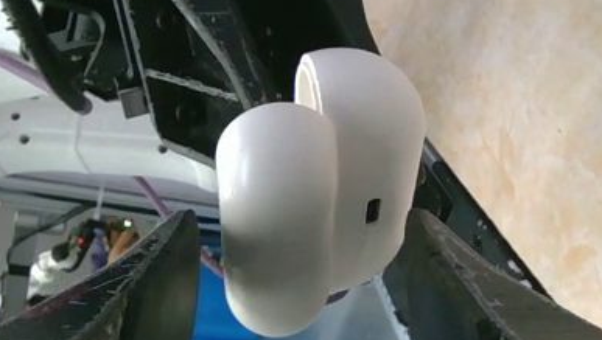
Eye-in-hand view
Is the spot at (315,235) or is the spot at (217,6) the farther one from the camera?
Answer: The spot at (217,6)
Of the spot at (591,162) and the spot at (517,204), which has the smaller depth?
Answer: The spot at (591,162)
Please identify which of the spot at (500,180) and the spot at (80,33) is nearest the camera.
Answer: The spot at (80,33)
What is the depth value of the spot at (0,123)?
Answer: 49.4 centimeters
